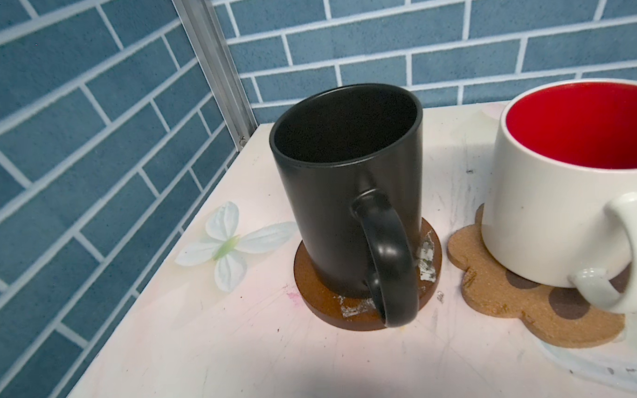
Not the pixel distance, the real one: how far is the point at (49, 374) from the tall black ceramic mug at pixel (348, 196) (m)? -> 0.294 m.
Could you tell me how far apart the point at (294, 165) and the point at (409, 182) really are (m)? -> 0.057 m.
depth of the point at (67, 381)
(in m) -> 0.266 m.
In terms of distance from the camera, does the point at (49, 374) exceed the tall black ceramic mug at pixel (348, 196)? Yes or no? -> Yes.
